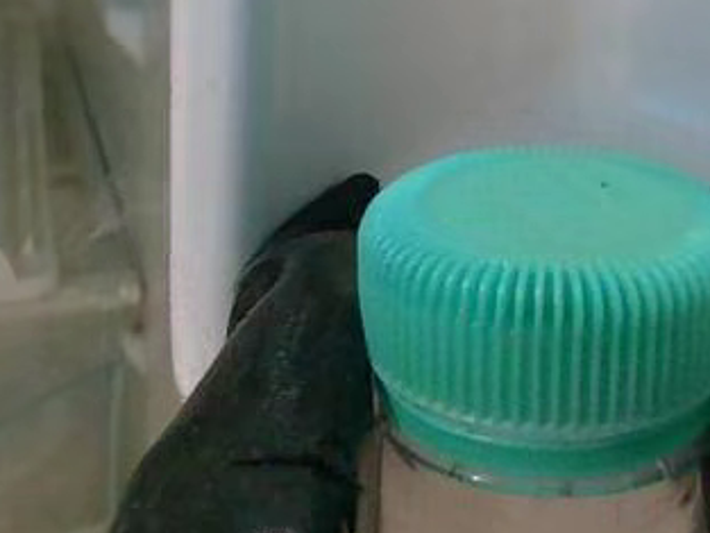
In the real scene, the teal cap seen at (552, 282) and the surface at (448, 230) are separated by 0.010 m, point to point.
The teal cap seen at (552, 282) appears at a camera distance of 0.061 m.
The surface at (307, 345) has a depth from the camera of 0.068 m.
